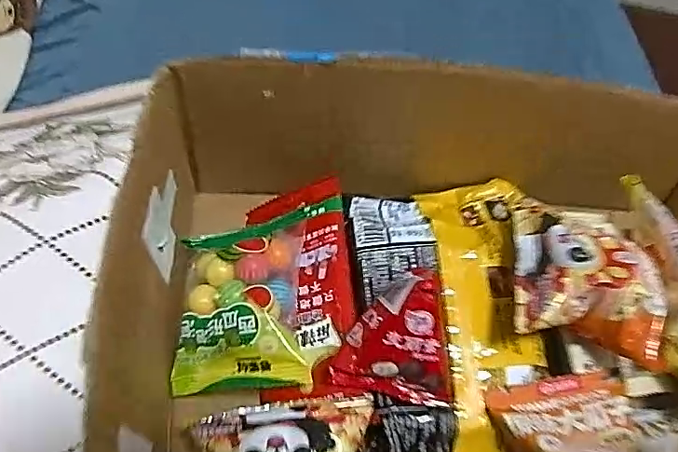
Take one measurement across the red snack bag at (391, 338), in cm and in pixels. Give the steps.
Physical size ≈ 4.4 cm
Edges: (343, 340), (442, 336)
Apparent size = √((442 − 343)² + (340 − 336)²) = 99 px
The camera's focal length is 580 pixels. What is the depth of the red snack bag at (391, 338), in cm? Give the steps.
Depth = focal length × physical size / apparent size = 580 × 4.4 / 99 = 25.8 cm
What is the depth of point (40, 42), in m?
0.873
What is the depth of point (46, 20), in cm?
89.5
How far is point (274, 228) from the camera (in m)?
0.293
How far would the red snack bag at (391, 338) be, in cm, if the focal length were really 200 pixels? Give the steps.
Depth = focal length × physical size / apparent size = 200 × 4.4 / 99 = 8.9 cm
